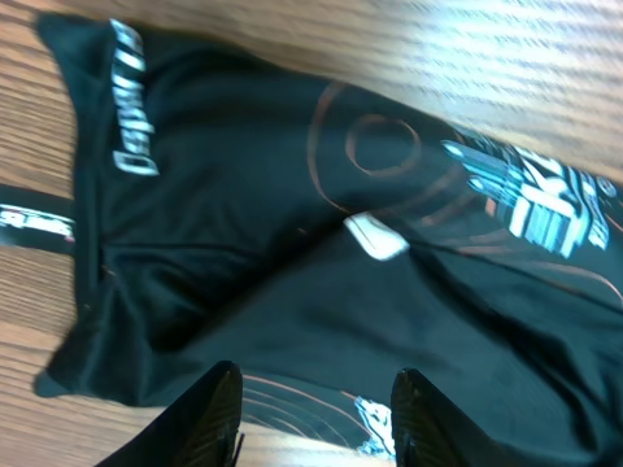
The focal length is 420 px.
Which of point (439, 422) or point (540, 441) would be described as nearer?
point (439, 422)

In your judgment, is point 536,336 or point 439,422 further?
point 536,336

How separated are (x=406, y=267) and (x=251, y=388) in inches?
4.19

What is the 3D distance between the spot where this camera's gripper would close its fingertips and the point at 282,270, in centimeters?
9.9

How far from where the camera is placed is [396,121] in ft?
0.534

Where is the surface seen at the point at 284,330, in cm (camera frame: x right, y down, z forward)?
(-1.3, 4.6, 20.2)

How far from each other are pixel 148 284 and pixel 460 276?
0.146 m

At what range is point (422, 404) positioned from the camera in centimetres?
7.2

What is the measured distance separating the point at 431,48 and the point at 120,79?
118 millimetres

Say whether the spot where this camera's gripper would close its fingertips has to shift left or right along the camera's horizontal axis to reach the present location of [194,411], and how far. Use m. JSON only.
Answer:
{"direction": "left", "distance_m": 0.020}

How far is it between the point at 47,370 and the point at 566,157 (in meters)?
0.275

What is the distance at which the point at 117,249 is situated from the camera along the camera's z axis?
19.7 centimetres

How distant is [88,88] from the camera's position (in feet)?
0.548

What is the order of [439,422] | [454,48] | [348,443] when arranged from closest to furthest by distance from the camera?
[439,422] → [454,48] → [348,443]

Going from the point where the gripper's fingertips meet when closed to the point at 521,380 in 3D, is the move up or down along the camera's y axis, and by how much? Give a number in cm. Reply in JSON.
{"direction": "down", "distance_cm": 3.6}

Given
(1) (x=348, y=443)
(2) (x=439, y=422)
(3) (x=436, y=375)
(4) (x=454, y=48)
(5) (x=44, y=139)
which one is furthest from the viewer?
(1) (x=348, y=443)

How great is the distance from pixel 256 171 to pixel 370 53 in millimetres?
64

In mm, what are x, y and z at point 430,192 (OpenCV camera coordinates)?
(49, -17, 172)

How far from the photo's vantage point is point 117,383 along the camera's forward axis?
223 millimetres

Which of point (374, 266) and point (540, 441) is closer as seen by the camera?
point (374, 266)

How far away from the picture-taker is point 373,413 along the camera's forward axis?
22.3cm

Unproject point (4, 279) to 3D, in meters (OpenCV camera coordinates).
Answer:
(-0.153, 0.023, 0.212)

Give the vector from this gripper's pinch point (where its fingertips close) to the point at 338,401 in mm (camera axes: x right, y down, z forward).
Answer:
(13, 55, 127)

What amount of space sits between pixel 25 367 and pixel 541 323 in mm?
271

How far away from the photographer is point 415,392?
0.076 m

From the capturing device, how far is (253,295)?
198mm

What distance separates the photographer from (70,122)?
177mm
